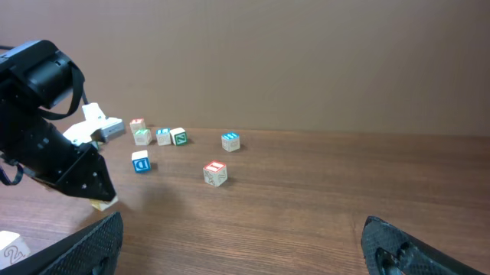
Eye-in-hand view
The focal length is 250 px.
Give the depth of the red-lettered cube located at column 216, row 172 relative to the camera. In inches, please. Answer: 16 inches
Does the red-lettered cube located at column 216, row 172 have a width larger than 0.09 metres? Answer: No
